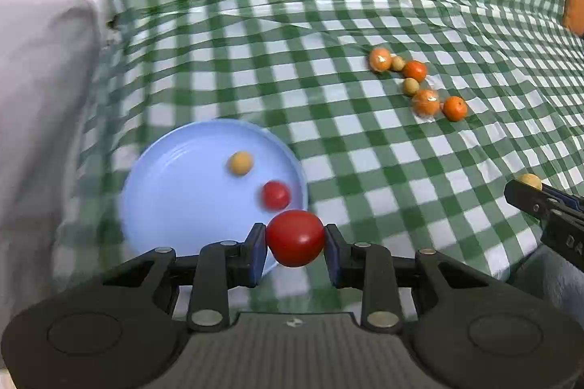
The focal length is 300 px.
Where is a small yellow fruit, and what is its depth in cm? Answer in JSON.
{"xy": [240, 162], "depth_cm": 32.7}
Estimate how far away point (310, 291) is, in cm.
27.5
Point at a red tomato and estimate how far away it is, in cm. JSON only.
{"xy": [295, 238], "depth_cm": 13.2}
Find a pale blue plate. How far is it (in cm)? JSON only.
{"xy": [172, 188], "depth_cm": 31.8}
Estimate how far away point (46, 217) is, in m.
0.245
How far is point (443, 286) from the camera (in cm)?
7.0
